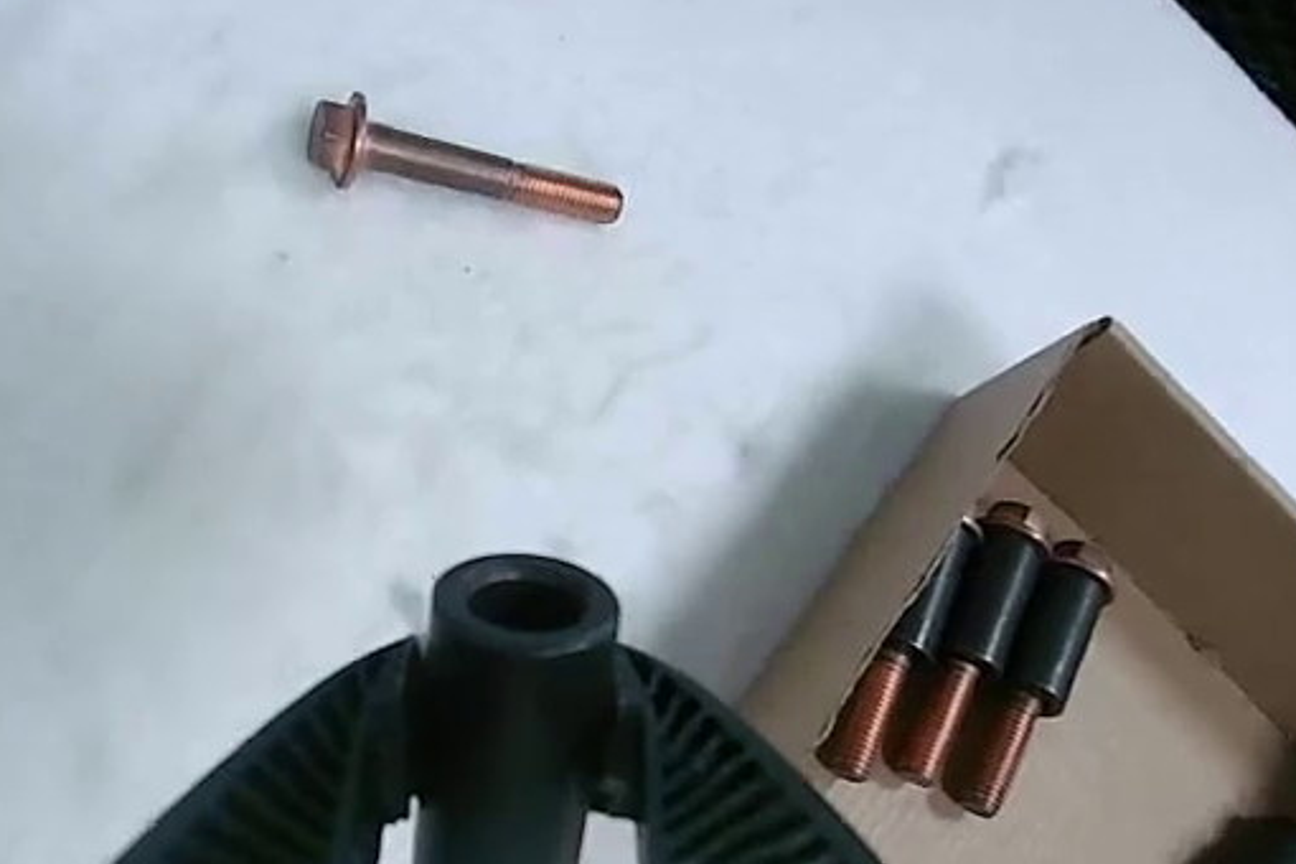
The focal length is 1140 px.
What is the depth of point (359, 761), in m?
0.109
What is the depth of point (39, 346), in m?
0.220
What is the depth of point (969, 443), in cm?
26.2
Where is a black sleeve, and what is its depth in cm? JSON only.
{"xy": [512, 740], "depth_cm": 12.0}
